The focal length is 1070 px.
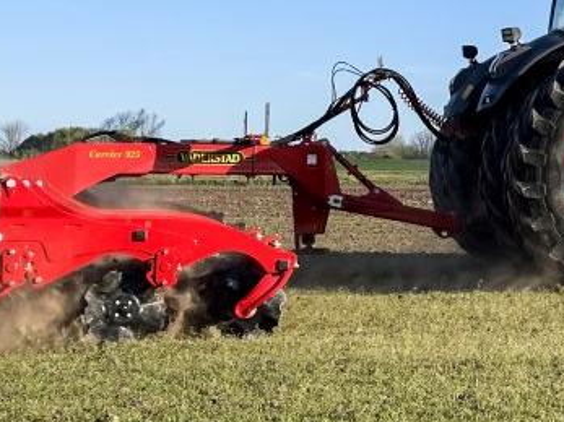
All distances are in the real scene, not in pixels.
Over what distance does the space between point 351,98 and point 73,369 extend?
4093mm

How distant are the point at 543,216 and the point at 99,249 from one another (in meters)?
3.37

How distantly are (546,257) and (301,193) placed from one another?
5.72ft

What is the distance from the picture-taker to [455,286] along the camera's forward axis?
8.18 meters

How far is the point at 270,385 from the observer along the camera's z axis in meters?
4.57

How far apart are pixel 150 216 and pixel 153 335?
2.15 ft

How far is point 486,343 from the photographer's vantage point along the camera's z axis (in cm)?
576

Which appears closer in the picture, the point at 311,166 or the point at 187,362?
the point at 187,362

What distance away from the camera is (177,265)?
586 centimetres

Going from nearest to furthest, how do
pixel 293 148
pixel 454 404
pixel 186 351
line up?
pixel 454 404 < pixel 186 351 < pixel 293 148

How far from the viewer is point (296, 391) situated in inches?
175

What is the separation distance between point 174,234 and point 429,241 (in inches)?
277

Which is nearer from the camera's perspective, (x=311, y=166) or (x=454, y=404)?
(x=454, y=404)

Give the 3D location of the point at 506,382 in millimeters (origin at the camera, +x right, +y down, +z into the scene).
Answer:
(938, 723, 4698)

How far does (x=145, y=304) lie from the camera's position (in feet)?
18.9

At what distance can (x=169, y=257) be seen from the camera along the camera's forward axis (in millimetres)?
5835

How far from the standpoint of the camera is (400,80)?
27.7ft

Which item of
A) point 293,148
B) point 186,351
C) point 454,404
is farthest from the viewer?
point 293,148

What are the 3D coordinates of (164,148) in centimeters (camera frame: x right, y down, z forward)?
(-82, -44, 750)

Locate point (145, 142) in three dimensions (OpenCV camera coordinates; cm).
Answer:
(-96, -49, 754)

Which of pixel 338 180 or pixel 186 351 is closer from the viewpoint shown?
pixel 186 351

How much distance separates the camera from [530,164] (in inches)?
300

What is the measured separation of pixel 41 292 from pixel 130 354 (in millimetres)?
860
